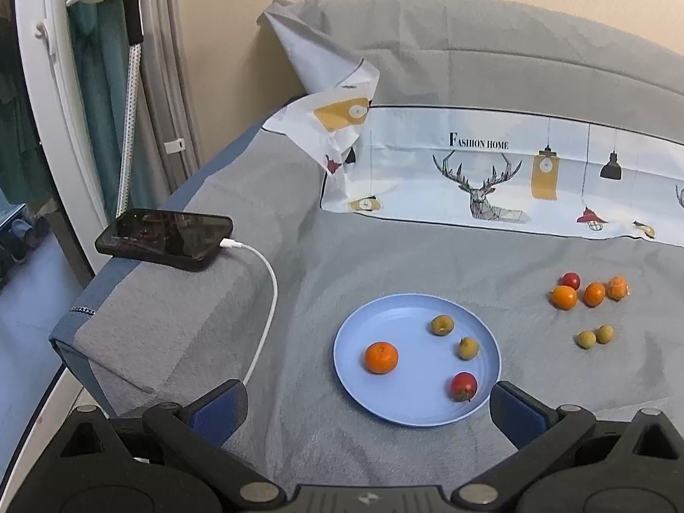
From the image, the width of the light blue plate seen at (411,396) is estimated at 19 centimeters.
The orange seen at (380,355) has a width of 4 centimeters.
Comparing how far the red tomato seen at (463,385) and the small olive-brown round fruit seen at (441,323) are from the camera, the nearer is the red tomato.
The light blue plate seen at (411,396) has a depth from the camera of 39 centimeters.
